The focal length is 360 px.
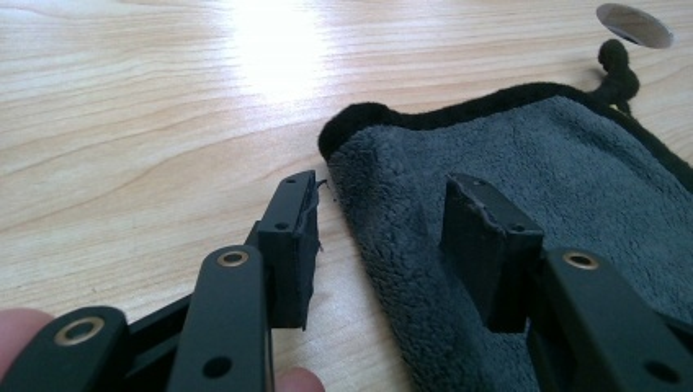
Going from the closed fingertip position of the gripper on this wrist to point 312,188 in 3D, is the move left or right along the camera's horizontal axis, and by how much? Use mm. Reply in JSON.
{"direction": "left", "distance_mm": 19}

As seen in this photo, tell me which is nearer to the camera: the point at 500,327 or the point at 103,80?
the point at 500,327

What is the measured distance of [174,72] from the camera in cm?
15.3

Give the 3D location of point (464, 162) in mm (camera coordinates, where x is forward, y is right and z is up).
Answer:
(129, 43, 12)

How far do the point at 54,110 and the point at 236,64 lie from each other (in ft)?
0.24

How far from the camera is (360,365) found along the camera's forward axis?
0.329 feet

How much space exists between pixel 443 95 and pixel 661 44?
0.17 m

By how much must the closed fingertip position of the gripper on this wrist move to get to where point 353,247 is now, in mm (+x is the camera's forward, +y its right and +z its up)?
(6, -7, -10)

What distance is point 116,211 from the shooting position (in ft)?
0.38

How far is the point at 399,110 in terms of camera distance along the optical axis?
15.9 centimetres

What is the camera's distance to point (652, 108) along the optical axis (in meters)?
0.19

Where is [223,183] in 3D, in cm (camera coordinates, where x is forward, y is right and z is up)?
(12.7, -4.4, 0.4)

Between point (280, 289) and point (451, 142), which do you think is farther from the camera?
point (451, 142)

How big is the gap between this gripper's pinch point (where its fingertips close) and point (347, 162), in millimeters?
21

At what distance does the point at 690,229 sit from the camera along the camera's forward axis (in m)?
0.12

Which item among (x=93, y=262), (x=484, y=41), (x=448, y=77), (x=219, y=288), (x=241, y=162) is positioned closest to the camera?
(x=219, y=288)

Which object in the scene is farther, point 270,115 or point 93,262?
point 270,115

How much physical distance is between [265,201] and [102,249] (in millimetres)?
52

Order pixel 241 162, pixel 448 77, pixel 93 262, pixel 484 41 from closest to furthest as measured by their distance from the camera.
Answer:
pixel 93 262 < pixel 241 162 < pixel 448 77 < pixel 484 41

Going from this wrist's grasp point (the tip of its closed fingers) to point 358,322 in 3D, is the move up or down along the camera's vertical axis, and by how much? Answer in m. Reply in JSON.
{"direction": "down", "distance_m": 0.031}

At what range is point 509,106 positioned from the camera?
151mm

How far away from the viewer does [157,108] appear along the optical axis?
0.14 m

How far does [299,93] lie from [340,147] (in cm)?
5.9

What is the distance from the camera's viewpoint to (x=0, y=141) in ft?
0.41

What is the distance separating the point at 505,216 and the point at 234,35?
0.507 ft

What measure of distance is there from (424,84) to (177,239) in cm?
12.8

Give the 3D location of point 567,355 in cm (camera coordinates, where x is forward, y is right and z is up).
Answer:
(6.2, 3.9, -2.8)
